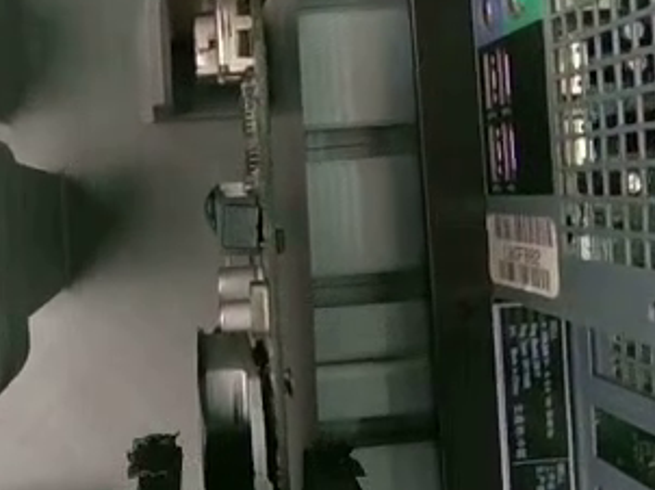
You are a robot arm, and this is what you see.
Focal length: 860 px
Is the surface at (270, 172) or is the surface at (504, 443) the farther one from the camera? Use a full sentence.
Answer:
For the surface at (270, 172) versus the surface at (504, 443), the deeper object is the surface at (504, 443).
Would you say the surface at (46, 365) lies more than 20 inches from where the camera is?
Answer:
no
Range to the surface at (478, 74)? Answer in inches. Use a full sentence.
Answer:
In this image, the depth of the surface at (478, 74) is roughly 8.6 inches.
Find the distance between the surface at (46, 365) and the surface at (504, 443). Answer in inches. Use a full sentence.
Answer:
From the surface at (46, 365) to the surface at (504, 443) it is 4.7 inches.
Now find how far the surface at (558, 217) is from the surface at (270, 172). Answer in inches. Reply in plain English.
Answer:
Straight-line distance, the surface at (270, 172) to the surface at (558, 217): 2.6 inches.
